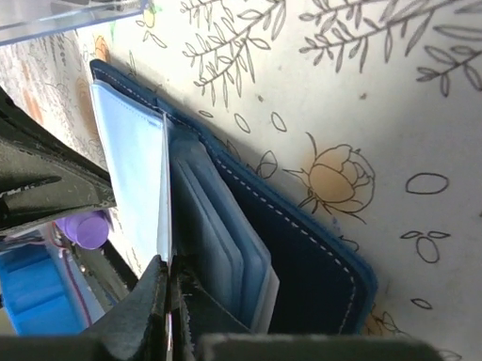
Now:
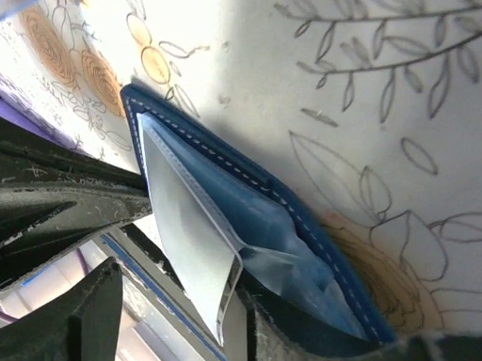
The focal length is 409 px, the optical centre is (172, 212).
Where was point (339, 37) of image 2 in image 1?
[204, 62]
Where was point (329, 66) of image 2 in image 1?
[204, 80]
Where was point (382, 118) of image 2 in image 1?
[226, 105]
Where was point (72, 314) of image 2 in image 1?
on the gripper
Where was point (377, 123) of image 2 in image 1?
[225, 108]
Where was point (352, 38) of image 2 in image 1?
[208, 61]
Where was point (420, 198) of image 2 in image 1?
[248, 152]
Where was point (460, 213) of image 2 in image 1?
[262, 154]
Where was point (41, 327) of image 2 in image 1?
on the gripper
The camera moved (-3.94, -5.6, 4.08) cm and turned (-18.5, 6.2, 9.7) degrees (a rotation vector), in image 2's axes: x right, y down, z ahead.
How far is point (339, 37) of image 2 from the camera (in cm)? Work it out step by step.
In image 1: (204, 62)
Lens distortion: small
With the camera's turn undone = (204, 62) rotated by (18.5, -6.2, -9.7) degrees = (118, -115)
Shift in x = 118 − 339 = -221 px
Pixels from centre = 118 − 172 = -54 px
Depth = (focal length × move right − pixels from centre × move ahead) ÷ shift = (409 × (-3.94) − (-54) × 4.08) ÷ (-221) = (-1611.46 − (-220.32)) ÷ (-221) = -1391.14 ÷ (-221) = 6.3 cm
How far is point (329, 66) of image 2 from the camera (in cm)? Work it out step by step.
In image 1: (204, 80)
Lens distortion: small
With the camera's turn undone = (204, 80) rotated by (18.5, -6.2, -9.7) degrees = (122, -89)
Shift in x = 122 − 329 = -207 px
Pixels from centre = 122 − 172 = -50 px
Depth = (focal length × move right − pixels from centre × move ahead) ÷ shift = (409 × (-3.94) − (-50) × 4.08) ÷ (-207) = (-1611.46 − (-204)) ÷ (-207) = -1407.46 ÷ (-207) = 6.8 cm
